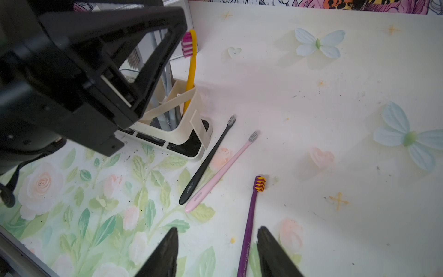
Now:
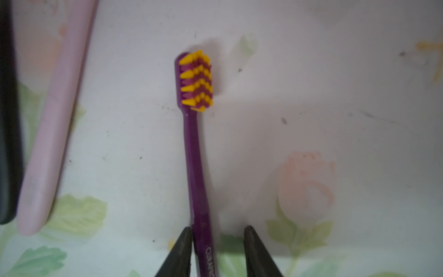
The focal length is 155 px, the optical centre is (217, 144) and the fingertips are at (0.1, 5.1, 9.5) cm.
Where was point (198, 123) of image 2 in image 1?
[257, 195]
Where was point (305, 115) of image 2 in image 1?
[292, 206]
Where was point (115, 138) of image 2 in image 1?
[228, 190]
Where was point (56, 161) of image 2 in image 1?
[207, 190]
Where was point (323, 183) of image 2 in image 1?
[298, 235]
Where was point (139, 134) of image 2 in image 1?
[236, 192]
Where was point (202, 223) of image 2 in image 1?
[249, 231]
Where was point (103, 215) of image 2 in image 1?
[211, 216]
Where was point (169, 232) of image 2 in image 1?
[233, 233]
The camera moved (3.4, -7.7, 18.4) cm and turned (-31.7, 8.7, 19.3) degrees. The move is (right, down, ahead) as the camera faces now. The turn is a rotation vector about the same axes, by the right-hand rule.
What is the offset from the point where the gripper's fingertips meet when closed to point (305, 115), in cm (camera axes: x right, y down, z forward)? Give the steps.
Match in image 1: (292, 206)
Lens distortion: small
Corrected for the turn = (292, 206) rotated by (31.7, -8.7, -19.3) degrees = (264, 95)
Shift in x = 264 - 305 = -41 px
Pixels from centre = 264 - 217 = 47 px
Depth = (focal length * move right - pixels from centre * move ahead) / shift = (155 * 3.4 - 47 * 18.4) / (-41) = (527 - 864.8) / (-41) = -337.8 / (-41) = 8.2 cm
Right of the camera = (x - centre x) * depth / focal length = (305 - 217) * 8.2 / 155 = 4.7 cm
Down from the camera = (y - centre y) * depth / focal length = (115 - 144) * 8.2 / 155 = -1.5 cm
Offset = (right, down, depth) - fingertips = (4.7, -1.5, 8.2) - (0.1, 5.1, 9.5) = (4.6, -6.6, -1.3) cm
Between the fingers? no
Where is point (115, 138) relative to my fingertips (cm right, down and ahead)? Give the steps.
Match in image 1: (228, 190)
Lens distortion: small
Corrected for the turn = (228, 190) rotated by (31.7, -8.7, -19.3) degrees = (204, 101)
Shift in x = 204 - 115 = 89 px
Pixels from centre = 204 - 217 = -13 px
Depth = (focal length * move right - pixels from centre * move ahead) / shift = (155 * 3.4 - (-13) * 18.4) / 89 = (527 - (-239.2)) / 89 = 766.2 / 89 = 8.6 cm
Right of the camera = (x - centre x) * depth / focal length = (115 - 217) * 8.6 / 155 = -5.7 cm
Down from the camera = (y - centre y) * depth / focal length = (138 - 144) * 8.6 / 155 = -0.3 cm
Offset = (right, down, depth) - fingertips = (-5.7, -0.3, 8.6) - (0.1, 5.1, 9.5) = (-5.8, -5.4, -0.9) cm
Between the fingers? no
